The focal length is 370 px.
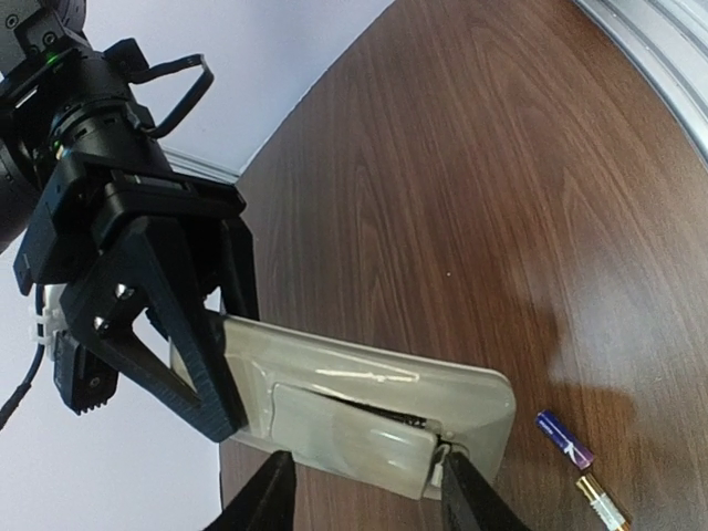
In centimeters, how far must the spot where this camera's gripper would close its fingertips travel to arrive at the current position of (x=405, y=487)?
2.3

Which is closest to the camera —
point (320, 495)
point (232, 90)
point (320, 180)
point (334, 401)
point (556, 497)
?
point (334, 401)

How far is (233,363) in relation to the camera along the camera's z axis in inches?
4.77

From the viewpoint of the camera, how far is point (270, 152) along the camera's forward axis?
2.097 ft

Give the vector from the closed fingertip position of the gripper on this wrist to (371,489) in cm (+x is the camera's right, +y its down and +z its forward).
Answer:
(0.5, 13.1, 19.4)

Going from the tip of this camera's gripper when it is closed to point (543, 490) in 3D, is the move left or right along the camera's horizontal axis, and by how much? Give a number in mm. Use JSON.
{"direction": "right", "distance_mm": 107}

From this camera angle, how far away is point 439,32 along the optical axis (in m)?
0.345

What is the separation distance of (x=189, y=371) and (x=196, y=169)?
31.30 inches

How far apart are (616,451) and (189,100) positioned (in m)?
0.280

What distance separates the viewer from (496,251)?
24.8cm

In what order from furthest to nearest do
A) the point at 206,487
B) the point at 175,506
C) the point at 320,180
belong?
the point at 206,487
the point at 175,506
the point at 320,180

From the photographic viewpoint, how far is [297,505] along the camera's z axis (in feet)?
1.188

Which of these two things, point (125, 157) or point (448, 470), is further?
point (125, 157)

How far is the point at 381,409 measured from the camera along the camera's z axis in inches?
4.31

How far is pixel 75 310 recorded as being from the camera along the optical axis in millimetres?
114

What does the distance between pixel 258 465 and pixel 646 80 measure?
0.576m

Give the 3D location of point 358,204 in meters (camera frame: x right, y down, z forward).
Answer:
(-0.005, -0.077, 0.388)

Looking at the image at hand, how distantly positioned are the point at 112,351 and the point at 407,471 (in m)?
0.114

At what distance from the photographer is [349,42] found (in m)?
0.544

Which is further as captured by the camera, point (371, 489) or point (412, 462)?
point (371, 489)

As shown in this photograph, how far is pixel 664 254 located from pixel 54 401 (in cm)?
76.1

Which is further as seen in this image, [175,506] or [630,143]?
[175,506]

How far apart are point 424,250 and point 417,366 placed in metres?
0.202

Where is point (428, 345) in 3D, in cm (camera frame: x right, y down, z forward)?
(4.9, 5.2, 27.8)

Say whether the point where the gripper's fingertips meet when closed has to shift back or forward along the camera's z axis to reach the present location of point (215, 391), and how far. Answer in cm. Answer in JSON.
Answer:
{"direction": "forward", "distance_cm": 2.1}

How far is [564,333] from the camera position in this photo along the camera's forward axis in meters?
0.198

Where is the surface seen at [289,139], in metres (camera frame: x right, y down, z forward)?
(-0.123, -0.226, 0.580)
